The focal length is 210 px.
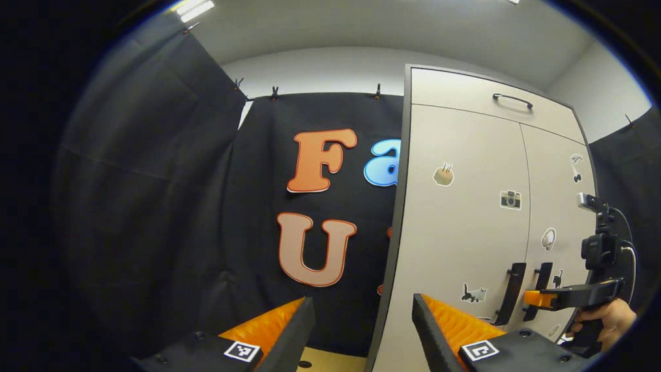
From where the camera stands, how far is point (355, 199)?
78.1 centimetres

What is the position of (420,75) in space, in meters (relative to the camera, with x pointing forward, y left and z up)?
(0.413, -0.205, 0.319)

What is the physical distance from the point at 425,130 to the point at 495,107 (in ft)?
0.676

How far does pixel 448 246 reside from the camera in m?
0.292

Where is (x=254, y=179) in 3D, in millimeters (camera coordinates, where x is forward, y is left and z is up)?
(861, 330, 36)

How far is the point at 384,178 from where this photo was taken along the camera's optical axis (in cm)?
78.1

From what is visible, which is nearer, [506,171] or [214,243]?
[506,171]

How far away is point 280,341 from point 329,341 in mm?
917

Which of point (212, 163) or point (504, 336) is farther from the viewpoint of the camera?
point (212, 163)

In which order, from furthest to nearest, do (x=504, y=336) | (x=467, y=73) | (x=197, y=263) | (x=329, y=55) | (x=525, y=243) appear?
(x=329, y=55)
(x=197, y=263)
(x=467, y=73)
(x=525, y=243)
(x=504, y=336)

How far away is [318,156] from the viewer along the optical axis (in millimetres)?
862

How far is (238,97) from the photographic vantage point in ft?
2.945

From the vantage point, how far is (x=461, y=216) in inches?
11.80

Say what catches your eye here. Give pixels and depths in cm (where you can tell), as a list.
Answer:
- beige double-door shoe cabinet (459, 226): 29.7 cm
- slim handle (512, 100): 32.4 cm
- wooden floor (336, 363)

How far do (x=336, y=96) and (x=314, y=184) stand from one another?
0.534 meters

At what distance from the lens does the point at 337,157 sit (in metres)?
0.844

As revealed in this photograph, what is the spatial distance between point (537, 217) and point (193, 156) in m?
1.012

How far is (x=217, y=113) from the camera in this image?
76.5 cm
